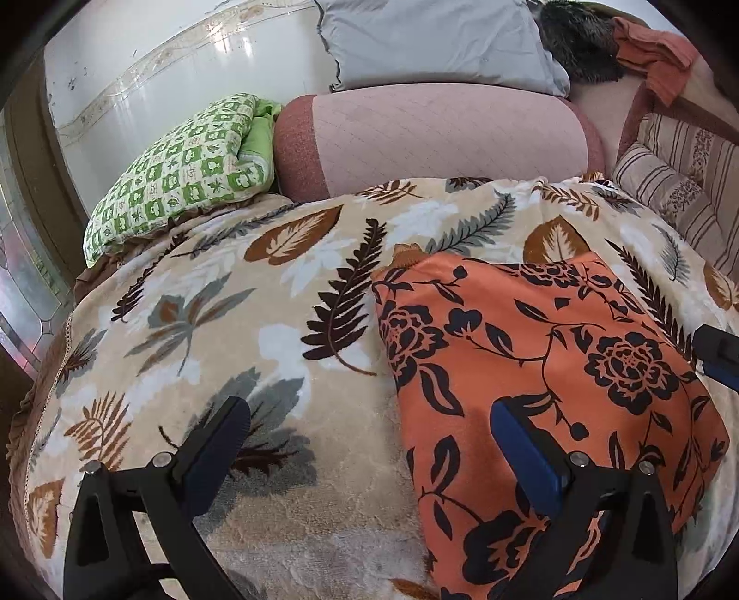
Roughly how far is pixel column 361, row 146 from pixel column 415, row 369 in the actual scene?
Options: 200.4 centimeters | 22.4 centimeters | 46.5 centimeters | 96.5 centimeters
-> 46.5 centimeters
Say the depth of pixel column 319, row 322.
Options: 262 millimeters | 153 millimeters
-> 262 millimeters
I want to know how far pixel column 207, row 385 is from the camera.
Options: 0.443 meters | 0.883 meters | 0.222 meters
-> 0.222 meters
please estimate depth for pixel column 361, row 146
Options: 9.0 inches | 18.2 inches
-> 18.2 inches
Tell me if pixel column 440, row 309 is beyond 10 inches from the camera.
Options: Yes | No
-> No
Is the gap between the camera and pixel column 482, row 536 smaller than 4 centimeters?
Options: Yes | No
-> No
